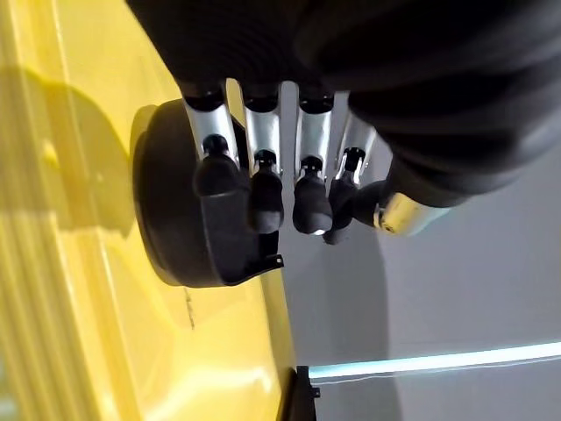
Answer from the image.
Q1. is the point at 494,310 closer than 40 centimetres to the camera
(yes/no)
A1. No

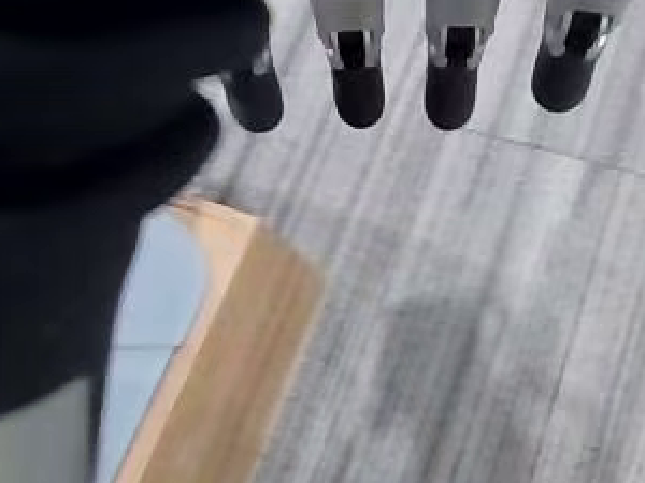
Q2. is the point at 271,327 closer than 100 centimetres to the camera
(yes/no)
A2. Yes

